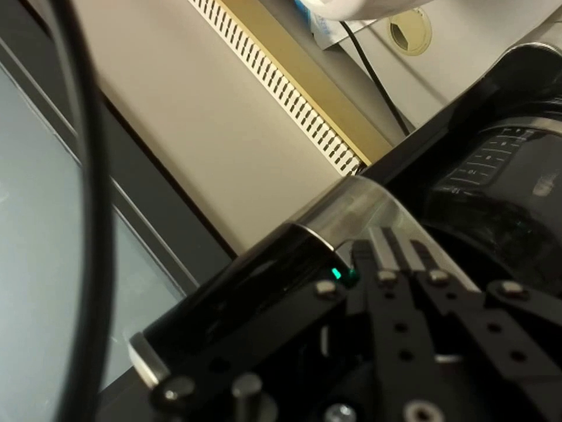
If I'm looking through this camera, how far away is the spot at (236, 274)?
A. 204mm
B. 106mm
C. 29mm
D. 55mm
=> A
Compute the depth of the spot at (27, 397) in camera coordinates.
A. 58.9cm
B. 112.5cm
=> A
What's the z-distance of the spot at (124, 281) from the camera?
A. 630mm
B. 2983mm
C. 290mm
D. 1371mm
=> A
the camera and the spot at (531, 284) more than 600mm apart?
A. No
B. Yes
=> A
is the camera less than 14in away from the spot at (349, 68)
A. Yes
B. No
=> B
